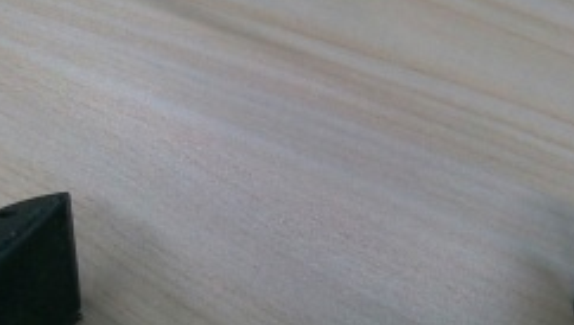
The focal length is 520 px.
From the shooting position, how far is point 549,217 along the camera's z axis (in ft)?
0.46

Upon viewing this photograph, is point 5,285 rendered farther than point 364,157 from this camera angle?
No

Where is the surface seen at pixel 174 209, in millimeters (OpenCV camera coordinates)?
(-31, 13, 142)

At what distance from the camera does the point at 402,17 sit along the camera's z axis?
0.17m

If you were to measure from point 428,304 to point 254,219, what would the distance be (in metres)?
0.05

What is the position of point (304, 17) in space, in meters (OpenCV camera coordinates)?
(0.006, -0.049, 0.174)

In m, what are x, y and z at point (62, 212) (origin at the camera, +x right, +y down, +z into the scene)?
(-0.039, 0.009, 0.088)

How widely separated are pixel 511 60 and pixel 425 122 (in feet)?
0.12

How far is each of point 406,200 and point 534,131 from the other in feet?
0.15

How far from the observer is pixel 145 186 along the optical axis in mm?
145

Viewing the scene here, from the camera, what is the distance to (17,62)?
167mm

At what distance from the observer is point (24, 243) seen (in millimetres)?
77

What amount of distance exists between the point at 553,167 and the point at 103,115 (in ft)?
0.44

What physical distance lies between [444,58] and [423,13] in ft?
0.07

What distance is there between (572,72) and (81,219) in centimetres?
15.4

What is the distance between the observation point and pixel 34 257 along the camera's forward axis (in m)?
0.08

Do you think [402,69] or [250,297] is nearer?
[250,297]

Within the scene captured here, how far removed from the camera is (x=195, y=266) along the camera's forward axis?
13.5cm

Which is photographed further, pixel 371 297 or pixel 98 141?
pixel 98 141

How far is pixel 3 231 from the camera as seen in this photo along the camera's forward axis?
7.7 cm

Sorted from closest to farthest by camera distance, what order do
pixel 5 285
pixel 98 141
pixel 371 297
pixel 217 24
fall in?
pixel 5 285 → pixel 371 297 → pixel 98 141 → pixel 217 24

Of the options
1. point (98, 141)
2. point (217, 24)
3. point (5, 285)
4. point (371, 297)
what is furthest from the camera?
point (217, 24)

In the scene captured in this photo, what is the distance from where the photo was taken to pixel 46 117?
156 millimetres
